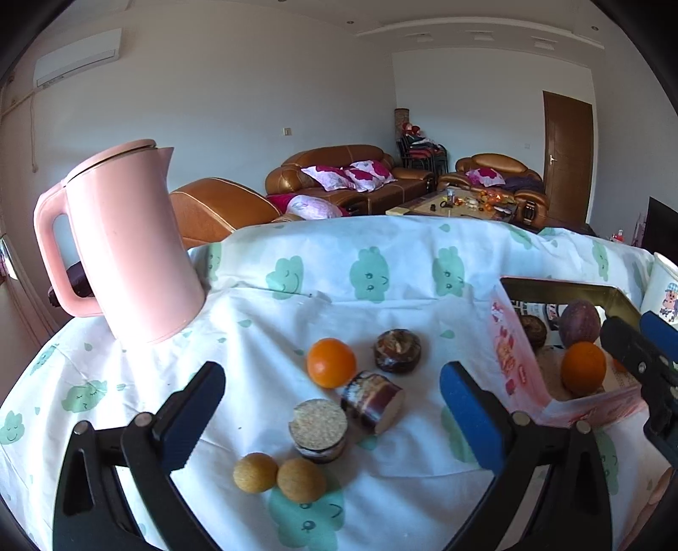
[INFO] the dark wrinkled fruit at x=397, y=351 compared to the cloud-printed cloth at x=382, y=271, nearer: The dark wrinkled fruit.
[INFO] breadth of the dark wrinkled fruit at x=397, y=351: 3.7 cm.
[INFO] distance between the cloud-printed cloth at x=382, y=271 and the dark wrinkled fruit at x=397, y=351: 11.9 cm.
